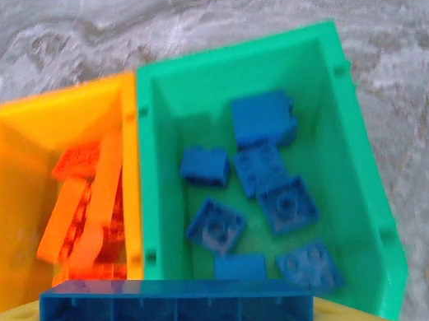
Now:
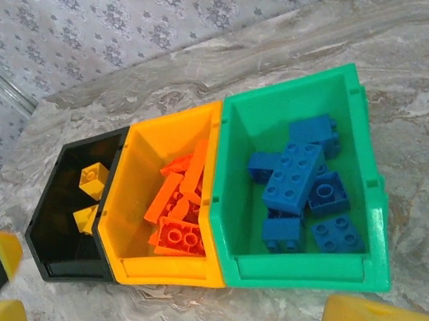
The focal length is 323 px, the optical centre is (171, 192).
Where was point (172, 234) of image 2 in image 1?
hidden
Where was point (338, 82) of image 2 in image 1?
[306, 49]
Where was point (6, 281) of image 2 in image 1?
out of view
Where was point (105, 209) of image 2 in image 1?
out of view
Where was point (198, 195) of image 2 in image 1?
[118, 222]
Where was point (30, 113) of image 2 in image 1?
out of view
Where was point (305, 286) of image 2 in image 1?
out of view
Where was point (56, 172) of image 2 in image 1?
out of view
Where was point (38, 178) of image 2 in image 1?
out of view
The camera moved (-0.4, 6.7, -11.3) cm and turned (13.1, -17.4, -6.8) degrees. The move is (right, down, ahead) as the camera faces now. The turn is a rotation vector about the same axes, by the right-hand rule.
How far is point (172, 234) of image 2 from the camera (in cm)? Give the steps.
Match in image 1: hidden, so can't triangulate
Depth by eye: about 31.4 cm
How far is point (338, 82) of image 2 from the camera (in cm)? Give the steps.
Match in image 1: (306, 49)
Lens distortion: small
Without the rotation = (306, 49) rotated by (-13.1, 17.4, 6.8) degrees = (441, 136)
Shift in x = 441 - 338 = 103 px
Pixels from centre = 441 - 171 = 270 px
Depth = (focal length * move right - pixels from centre * move ahead) / shift = (323 * (-0.4) - 270 * (-11.3)) / 103 = (-129.2 - (-3051)) / 103 = 2921.8 / 103 = 28.4 cm
